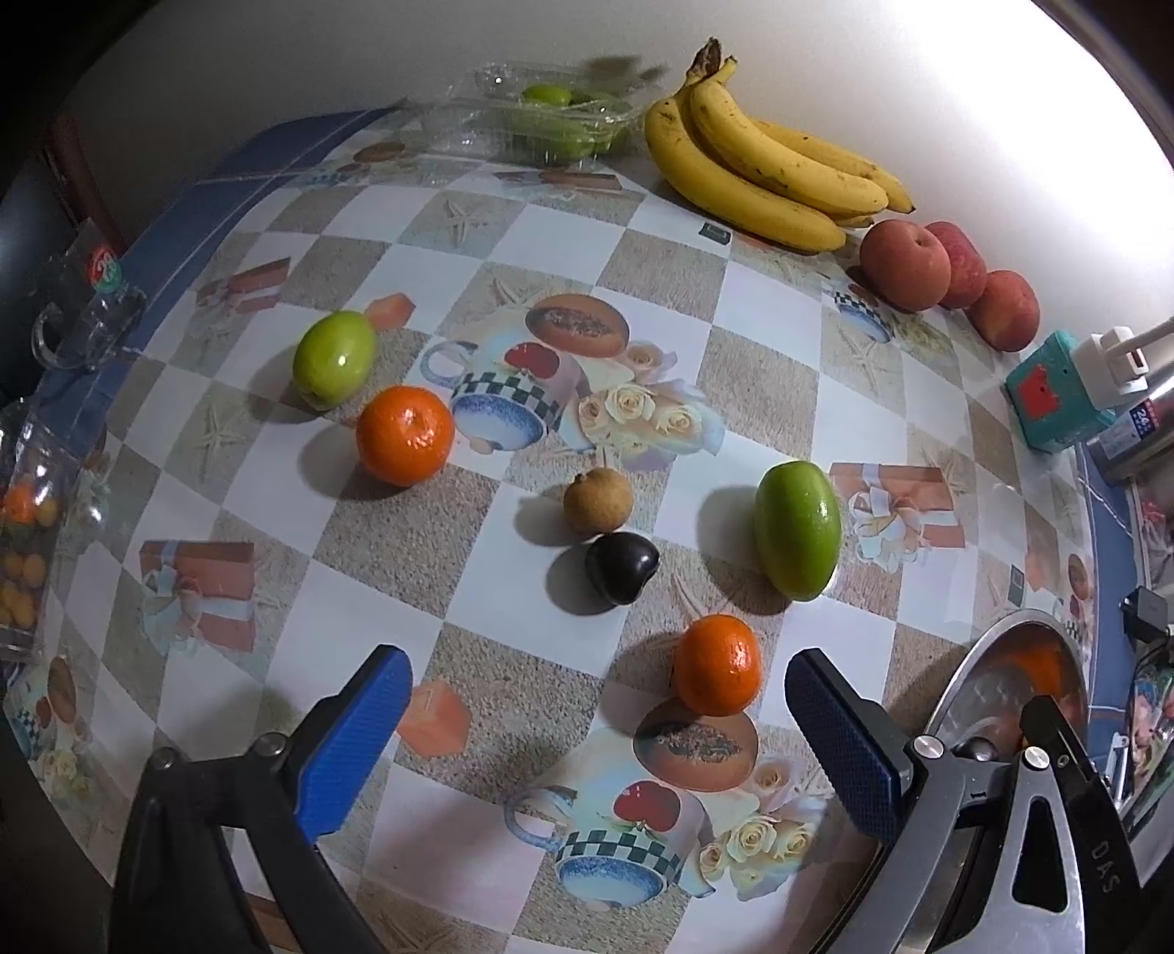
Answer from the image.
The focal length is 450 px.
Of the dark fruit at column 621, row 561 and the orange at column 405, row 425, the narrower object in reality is the dark fruit.
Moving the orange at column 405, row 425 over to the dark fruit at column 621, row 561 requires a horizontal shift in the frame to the right.
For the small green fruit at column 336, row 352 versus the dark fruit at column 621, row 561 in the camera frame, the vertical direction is up.
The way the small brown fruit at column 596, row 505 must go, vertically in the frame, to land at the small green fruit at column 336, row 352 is up.
